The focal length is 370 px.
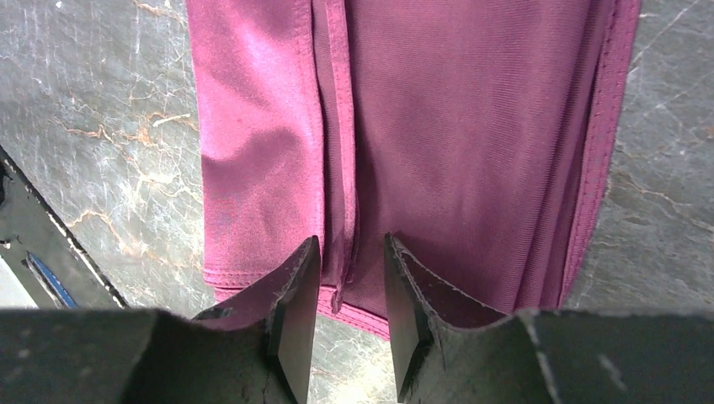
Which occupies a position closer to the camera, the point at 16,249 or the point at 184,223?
the point at 184,223

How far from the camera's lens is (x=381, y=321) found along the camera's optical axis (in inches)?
6.37

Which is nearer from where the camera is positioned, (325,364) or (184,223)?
(325,364)

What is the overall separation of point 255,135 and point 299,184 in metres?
0.031

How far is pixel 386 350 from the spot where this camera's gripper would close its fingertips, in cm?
5.8

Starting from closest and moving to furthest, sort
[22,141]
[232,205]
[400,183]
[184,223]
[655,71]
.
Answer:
[655,71]
[400,183]
[232,205]
[184,223]
[22,141]

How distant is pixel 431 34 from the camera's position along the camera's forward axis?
12.3 centimetres

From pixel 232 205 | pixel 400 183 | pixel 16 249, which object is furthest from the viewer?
pixel 16 249

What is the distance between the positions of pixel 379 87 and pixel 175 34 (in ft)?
0.403

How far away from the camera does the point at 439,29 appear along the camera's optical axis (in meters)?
0.121

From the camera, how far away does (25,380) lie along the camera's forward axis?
0.099ft

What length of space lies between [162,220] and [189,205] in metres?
0.031

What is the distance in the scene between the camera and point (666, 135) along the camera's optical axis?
0.104 meters

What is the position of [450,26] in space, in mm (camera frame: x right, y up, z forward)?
(31, 58, 119)

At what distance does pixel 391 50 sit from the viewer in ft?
0.427

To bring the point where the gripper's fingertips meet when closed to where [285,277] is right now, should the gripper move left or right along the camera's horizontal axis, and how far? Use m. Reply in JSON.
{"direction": "left", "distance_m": 0.017}

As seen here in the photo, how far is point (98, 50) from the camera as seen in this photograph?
0.221m

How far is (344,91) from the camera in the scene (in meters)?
0.139

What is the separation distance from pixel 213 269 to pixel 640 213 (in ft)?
0.593

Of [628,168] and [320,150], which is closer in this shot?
[628,168]

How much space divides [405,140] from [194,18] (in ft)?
0.370

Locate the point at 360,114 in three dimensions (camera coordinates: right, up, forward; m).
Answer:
(0.002, 0.034, 0.140)

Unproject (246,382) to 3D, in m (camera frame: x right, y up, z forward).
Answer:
(-0.017, -0.028, 0.057)

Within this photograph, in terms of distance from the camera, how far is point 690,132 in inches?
3.98

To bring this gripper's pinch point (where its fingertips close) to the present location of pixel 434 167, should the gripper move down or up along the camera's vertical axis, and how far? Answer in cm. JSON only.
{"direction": "up", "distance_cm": 3.0}

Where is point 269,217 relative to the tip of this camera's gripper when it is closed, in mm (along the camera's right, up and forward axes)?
(-39, 10, 20)
